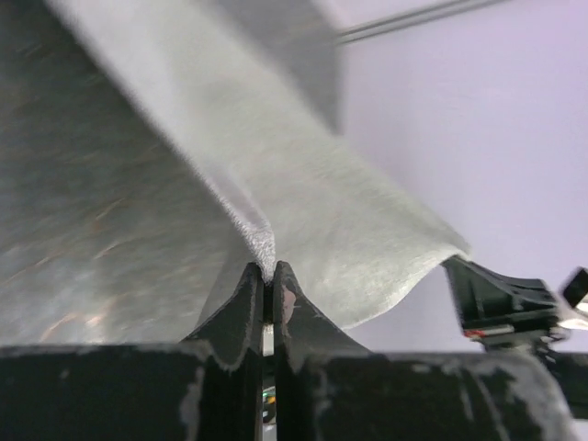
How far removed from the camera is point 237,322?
0.293 feet

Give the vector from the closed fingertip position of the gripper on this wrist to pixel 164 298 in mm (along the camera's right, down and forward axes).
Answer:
(-146, 74, 320)

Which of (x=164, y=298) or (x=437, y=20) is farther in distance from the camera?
(x=437, y=20)

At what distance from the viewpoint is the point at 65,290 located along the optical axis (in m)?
0.36

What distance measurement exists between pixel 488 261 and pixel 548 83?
1.218ft

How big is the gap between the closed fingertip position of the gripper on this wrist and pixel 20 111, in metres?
0.31

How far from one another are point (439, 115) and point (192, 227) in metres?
0.65

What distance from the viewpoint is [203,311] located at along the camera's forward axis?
1.733 feet

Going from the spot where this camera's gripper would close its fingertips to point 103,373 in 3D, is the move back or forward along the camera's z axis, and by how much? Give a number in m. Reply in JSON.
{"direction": "back", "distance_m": 0.117}

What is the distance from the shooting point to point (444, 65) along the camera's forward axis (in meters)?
0.92

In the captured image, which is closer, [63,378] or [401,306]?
[63,378]

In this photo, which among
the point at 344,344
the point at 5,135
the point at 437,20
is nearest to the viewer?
the point at 344,344

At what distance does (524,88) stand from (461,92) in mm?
118

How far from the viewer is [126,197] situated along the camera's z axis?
42.3cm

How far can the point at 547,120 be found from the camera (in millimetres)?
796

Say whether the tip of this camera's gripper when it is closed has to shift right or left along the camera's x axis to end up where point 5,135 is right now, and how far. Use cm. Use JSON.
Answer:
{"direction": "left", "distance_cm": 23.4}

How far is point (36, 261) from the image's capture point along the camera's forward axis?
34.1 cm

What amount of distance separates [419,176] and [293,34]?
410 mm

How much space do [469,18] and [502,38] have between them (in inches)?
3.61

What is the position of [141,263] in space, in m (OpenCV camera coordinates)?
(-0.174, 0.048, 0.440)

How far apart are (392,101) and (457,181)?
252 millimetres

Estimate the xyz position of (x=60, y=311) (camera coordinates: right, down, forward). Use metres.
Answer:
(-0.220, 0.086, 0.359)

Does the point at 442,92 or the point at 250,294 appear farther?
the point at 442,92

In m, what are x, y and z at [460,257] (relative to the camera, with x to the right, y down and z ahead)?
(0.185, 0.042, 0.451)

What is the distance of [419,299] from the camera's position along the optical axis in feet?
2.85

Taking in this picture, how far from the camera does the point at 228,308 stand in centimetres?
9.8

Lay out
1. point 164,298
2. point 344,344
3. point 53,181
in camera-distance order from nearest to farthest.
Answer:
point 344,344 → point 53,181 → point 164,298
